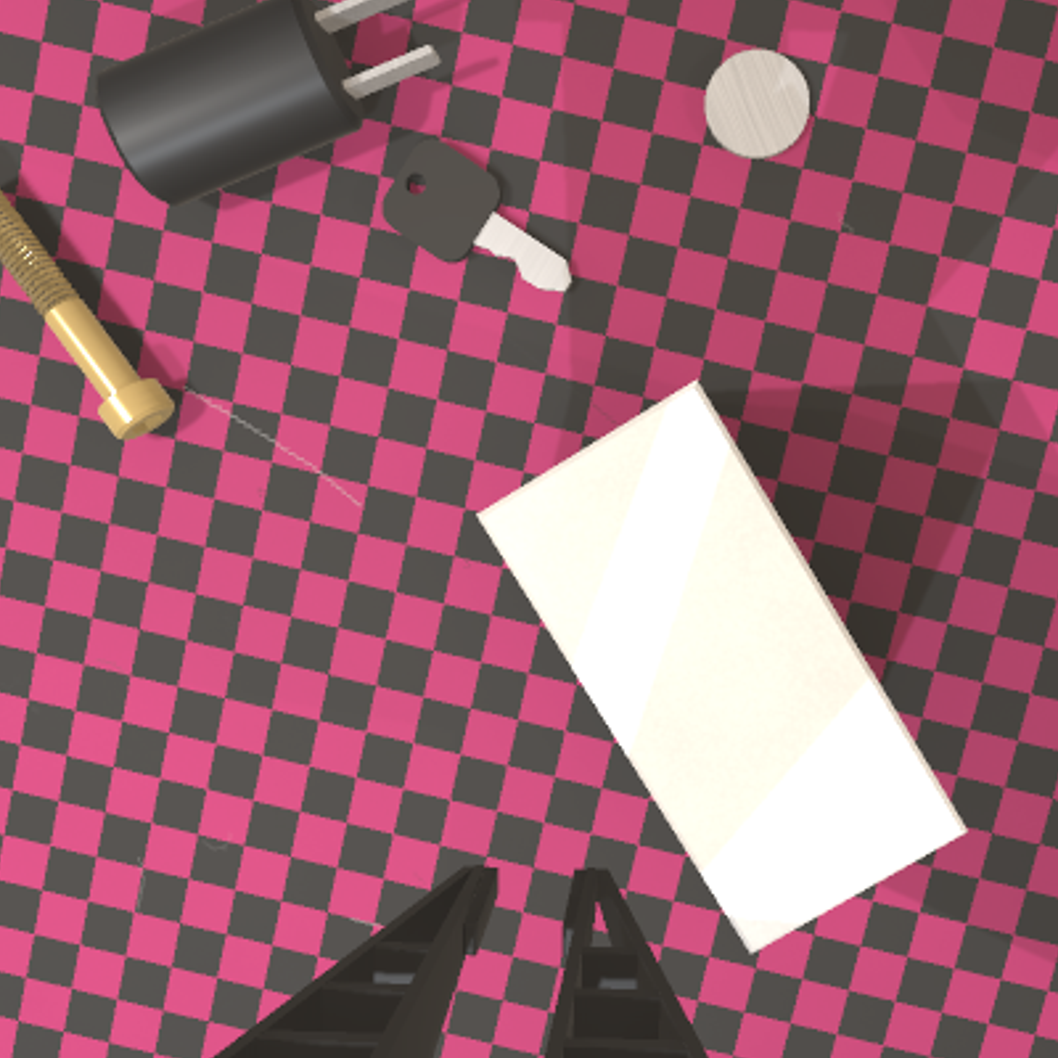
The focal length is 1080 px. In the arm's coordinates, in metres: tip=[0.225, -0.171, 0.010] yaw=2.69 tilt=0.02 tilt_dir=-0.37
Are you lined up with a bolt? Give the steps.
Bolt: at (64, 310)
Going straight down, the gripper lands at: (576, 763)
Gap right in the image ≈ -0.098 m
Gap up in the image ≈ 0.088 m
Image right, in the arm's axes = (cos(yaw), sin(yaw)) = (cos(2.69), sin(2.69)) = (-0.900, 0.436)
Image up, in the arm's axes = (-sin(yaw), cos(yaw)) = (-0.436, -0.900)
Move = gap right · image right + gap up · image up = -0.098 · (-0.900, 0.436) + 0.088 · (-0.436, -0.900) = (0.050, -0.122) m
Goal = tip + move = (0.225, -0.171) + (0.050, -0.122) = (0.275, -0.293) m
Length of the move = √(0.050² + (-0.122)²) = 0.132 m
Lined up (within 0.02 m)? 0.132 ≥ 0.02, so no
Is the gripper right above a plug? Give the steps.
Plug: at (244, 93)
Going straight down, the gripper lands at: (576, 763)
Gap right in the image ≈ -0.058 m
Gap up in the image ≈ 0.124 m
Image right, in the arm's axes = (cos(yaw), sin(yaw)) = (cos(2.69), sin(2.69)) = (-0.900, 0.436)
Image up, in the arm's axes = (-sin(yaw), cos(yaw)) = (-0.436, -0.900)
Move = gap right · image right + gap up · image up = -0.058 · (-0.900, 0.436) + 0.124 · (-0.436, -0.900) = (-0.002, -0.137) m
Goal = tip + move = (0.225, -0.171) + (-0.002, -0.137) = (0.223, -0.308) m
Length of the move = √((-0.002)² + (-0.137)²) = 0.137 m
Lined up (within 0.02 m)? 0.137 ≥ 0.02, so no
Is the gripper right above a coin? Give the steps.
Coin: at (757, 104)
Going straight down, the gripper lands at: (576, 763)
Gap right in the image ≈ 0.032 m
Gap up in the image ≈ 0.130 m
Image right, in the arm's axes = (cos(yaw), sin(yaw)) = (cos(2.69), sin(2.69)) = (-0.900, 0.436)
Image up, in the arm's axes = (-sin(yaw), cos(yaw)) = (-0.436, -0.900)
Move = gap right · image right + gap up · image up = 0.032 · (-0.900, 0.436) + 0.130 · (-0.436, -0.900) = (-0.085, -0.103) m
Goal = tip + move = (0.225, -0.171) + (-0.085, -0.103) = (0.140, -0.274) m
Length of the move = √((-0.085)² + (-0.103)²) = 0.134 m
Lined up (within 0.02 m)? 0.134 ≥ 0.02, so no
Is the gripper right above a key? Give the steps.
Key: at (464, 215)
Going straight down, the gripper lands at: (576, 763)
Gap right in the image ≈ -0.024 m
Gap up in the image ≈ 0.109 m
Image right, in the arm's axes = (cos(yaw), sin(yaw)) = (cos(2.69), sin(2.69)) = (-0.900, 0.436)
Image up, in the arm's axes = (-sin(yaw), cos(yaw)) = (-0.436, -0.900)
Move = gap right · image right + gap up · image up = -0.024 · (-0.900, 0.436) + 0.109 · (-0.436, -0.900) = (-0.026, -0.109) m
Goal = tip + move = (0.225, -0.171) + (-0.026, -0.109) = (0.199, -0.280) m
Length of the move = √((-0.026)² + (-0.109)²) = 0.112 m
Lined up (within 0.02 m)? 0.112 ≥ 0.02, so no
